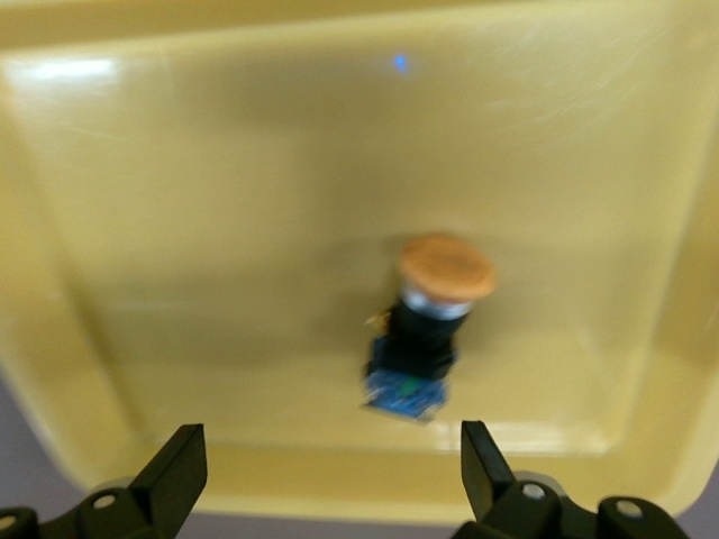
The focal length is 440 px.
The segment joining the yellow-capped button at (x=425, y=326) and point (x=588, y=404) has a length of 0.110 m.
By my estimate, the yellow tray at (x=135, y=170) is 0.183 m from the camera.
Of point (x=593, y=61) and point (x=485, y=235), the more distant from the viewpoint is point (x=485, y=235).
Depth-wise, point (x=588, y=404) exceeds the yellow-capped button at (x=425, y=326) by 0.046 m.
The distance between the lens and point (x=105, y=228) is 0.198 m.
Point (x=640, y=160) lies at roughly 0.159 m from the camera.
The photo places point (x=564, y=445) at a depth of 0.231 m.
